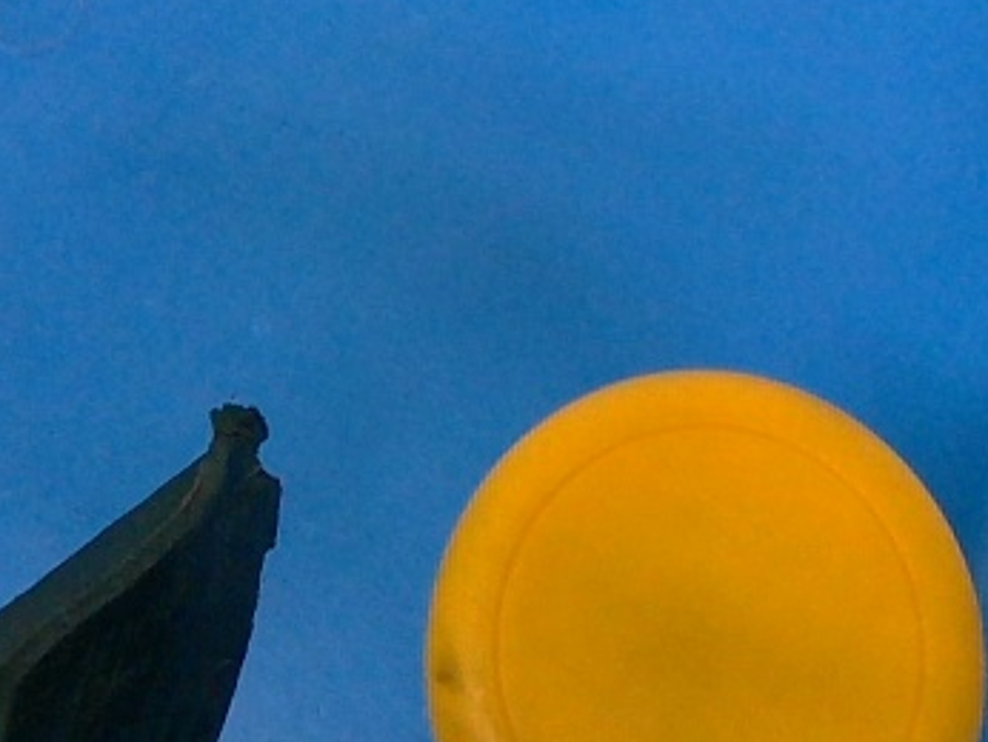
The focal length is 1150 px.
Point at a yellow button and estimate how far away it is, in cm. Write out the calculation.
Location: (706, 626)
Opposite edges: (429, 624), (980, 624)
Apparent span = 980 - 429 = 551 px
Actual span ~ 3.7 cm
Depth = focal length * actual span / apparent span = 1150 * 3.7 / 551 = 7.7 cm
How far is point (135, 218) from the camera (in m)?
0.172
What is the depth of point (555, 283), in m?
0.166
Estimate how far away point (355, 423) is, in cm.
15.7
